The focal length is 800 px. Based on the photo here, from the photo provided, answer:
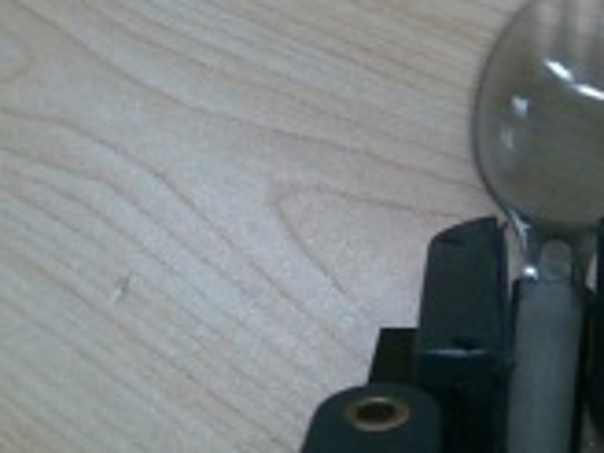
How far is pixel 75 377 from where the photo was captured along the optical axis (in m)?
0.125

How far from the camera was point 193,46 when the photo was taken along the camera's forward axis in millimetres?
151

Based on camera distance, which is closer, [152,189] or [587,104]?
[587,104]

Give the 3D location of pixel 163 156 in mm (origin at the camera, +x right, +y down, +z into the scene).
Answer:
(-22, -12, 141)

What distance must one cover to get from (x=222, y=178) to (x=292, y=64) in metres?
0.025

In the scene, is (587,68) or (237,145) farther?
(237,145)

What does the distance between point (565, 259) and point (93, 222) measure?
7.6 centimetres

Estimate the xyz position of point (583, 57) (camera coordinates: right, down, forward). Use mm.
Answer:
(42, -25, 114)

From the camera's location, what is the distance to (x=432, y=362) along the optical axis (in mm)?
73

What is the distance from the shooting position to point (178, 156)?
0.140m

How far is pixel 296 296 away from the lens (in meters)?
0.123

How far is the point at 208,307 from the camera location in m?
0.126

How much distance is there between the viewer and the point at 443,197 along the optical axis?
0.122 meters

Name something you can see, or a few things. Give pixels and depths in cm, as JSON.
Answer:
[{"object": "spoon", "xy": [569, 156], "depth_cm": 10.5}]

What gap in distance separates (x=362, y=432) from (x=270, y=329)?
0.185 ft

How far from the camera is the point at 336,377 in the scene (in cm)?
11.6
